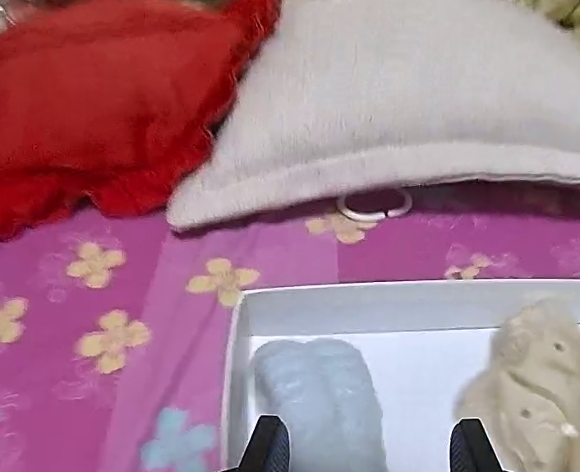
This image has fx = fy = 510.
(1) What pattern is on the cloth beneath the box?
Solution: Flowers
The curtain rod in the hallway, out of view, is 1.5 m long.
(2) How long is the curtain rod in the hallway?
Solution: 1.5 m
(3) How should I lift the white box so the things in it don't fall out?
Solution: Keep it level, using both hands
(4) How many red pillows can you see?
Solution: One
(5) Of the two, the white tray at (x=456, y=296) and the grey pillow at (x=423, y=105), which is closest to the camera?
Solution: the white tray
